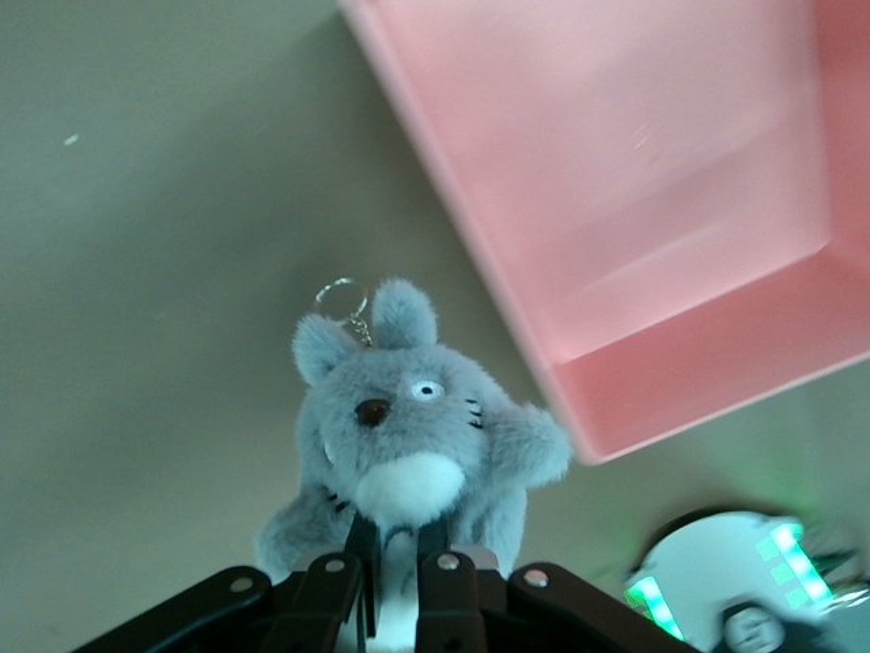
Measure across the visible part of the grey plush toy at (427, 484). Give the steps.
True span ≈ 8.0 cm
Opposite edges: (302, 407), (520, 541)
Span in the image = √((520 - 302)² + (541 - 407)²) = 256 px
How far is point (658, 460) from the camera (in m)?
0.507
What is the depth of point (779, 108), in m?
0.334
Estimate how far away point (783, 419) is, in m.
0.492
